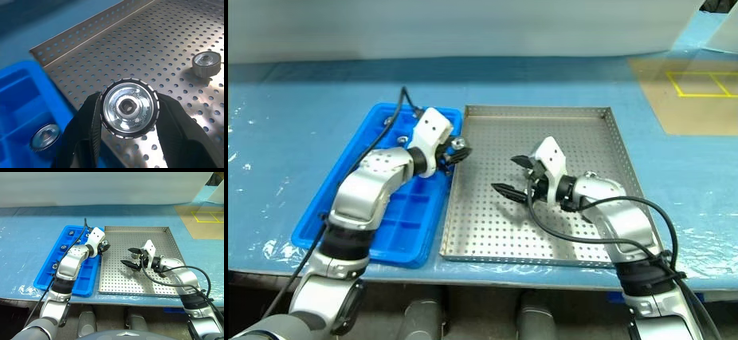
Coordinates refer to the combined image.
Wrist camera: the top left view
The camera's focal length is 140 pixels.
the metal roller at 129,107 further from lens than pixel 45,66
Nope

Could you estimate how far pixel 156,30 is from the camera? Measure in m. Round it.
0.30 metres

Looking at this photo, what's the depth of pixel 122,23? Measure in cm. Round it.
32 centimetres

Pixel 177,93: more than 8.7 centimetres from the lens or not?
Yep

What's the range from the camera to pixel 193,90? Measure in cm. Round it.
20 centimetres

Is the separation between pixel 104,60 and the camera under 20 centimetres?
Nope

